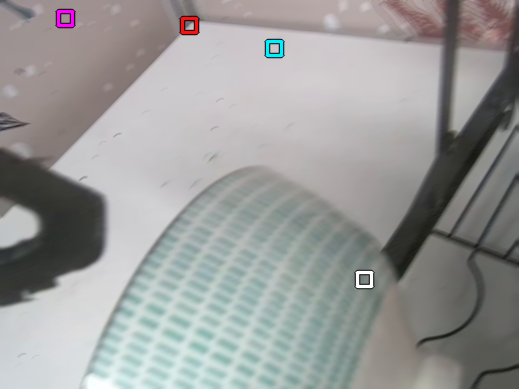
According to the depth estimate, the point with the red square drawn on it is 68.3 cm from the camera.
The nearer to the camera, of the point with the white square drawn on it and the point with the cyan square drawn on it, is the point with the white square drawn on it.
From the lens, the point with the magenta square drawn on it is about 59.5 cm away.
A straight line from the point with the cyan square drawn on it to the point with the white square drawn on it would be 51.7 cm long.
